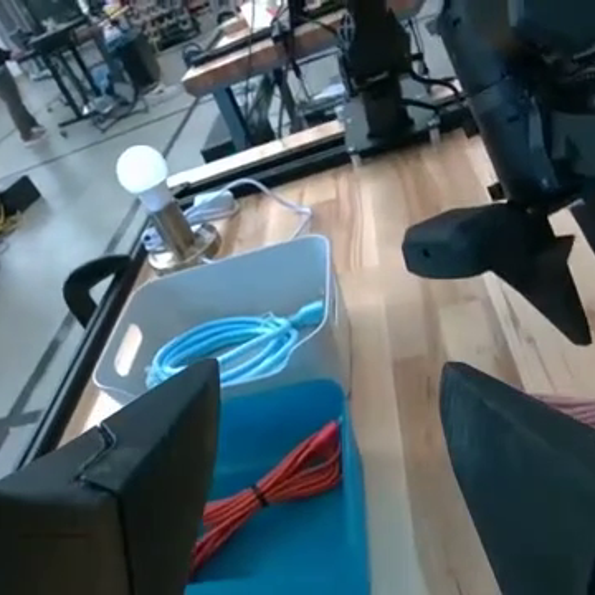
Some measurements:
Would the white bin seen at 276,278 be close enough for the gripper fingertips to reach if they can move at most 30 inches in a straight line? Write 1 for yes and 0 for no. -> 1
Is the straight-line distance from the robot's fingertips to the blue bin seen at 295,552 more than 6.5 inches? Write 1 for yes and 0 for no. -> 1
